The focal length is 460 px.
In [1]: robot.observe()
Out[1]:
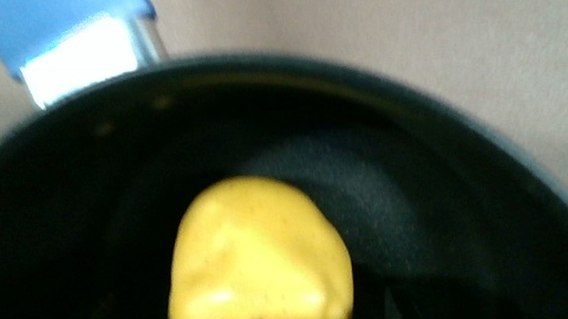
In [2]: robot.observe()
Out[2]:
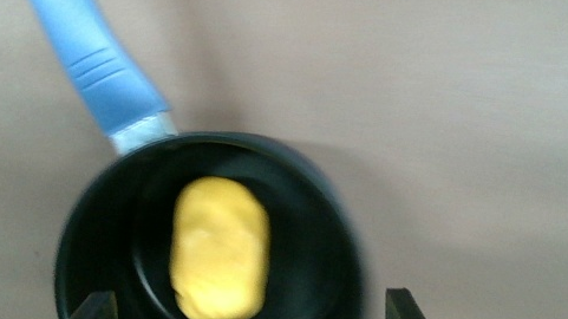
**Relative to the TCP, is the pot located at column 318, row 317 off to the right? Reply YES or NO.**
YES

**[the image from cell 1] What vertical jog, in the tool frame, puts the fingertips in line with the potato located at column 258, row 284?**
Up: 0.9 inches

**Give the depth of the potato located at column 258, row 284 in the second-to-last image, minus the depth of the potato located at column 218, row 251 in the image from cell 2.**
-5.9 inches

